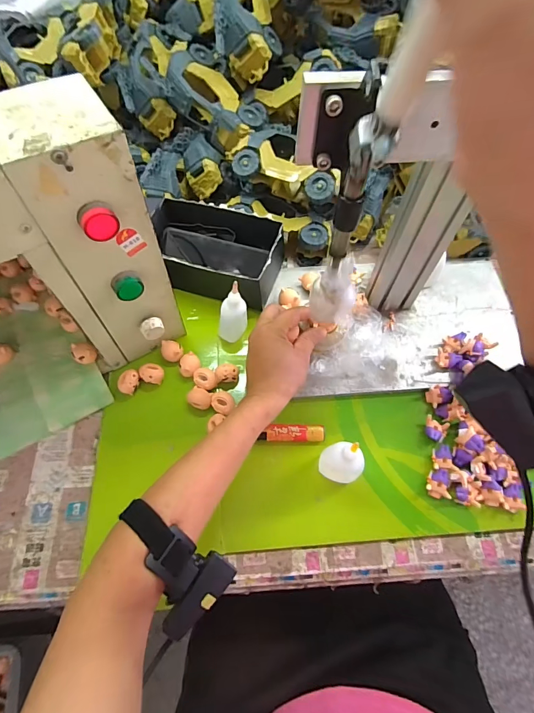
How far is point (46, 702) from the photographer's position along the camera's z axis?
0.219 m

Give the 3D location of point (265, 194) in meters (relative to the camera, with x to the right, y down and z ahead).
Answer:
(-0.003, -0.245, 0.570)

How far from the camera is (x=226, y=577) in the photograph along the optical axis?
13.09 inches

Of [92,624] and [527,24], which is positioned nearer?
[527,24]

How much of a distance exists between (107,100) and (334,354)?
1.811 feet

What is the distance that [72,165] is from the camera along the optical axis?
263 mm

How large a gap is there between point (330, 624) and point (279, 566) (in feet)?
0.505

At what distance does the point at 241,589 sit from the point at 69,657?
189mm

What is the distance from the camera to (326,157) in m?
0.287

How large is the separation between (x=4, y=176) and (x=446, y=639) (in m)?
0.650

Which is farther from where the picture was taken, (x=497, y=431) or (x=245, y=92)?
(x=245, y=92)

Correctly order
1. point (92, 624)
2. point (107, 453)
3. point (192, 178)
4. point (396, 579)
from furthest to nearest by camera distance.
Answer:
point (192, 178), point (107, 453), point (396, 579), point (92, 624)

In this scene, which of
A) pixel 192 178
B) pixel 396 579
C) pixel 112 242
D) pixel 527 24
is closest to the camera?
pixel 527 24

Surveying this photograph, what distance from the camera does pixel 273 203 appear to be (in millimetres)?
569

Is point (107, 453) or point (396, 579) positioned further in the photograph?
point (107, 453)

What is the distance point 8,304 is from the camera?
507 mm

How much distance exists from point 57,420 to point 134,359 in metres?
0.114

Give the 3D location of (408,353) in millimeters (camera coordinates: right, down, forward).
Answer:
(188, -4, 500)

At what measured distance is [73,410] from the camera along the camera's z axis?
45.8cm

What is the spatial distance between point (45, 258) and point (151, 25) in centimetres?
49.6

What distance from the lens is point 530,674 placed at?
0.870m

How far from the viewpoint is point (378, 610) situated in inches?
19.21

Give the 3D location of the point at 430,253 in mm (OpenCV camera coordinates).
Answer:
(188, -118, 434)
